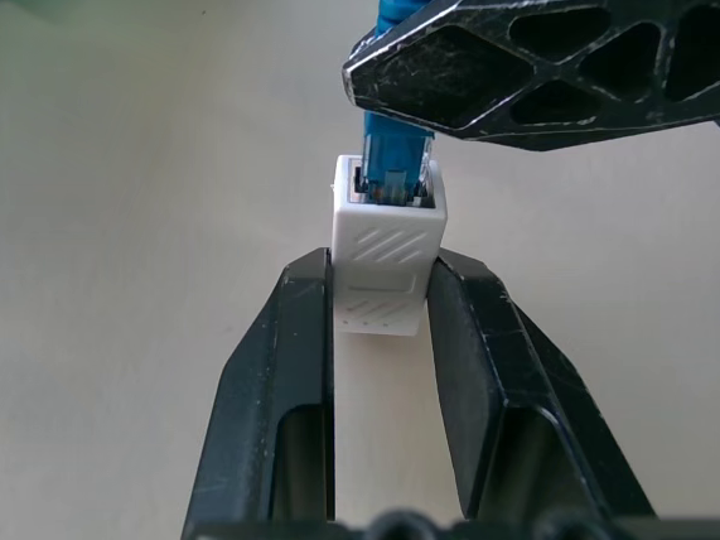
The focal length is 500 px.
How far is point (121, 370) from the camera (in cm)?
10.2
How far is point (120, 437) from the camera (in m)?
0.10
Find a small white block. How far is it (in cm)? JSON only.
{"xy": [386, 246], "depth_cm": 8.8}
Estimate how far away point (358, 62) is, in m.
0.07
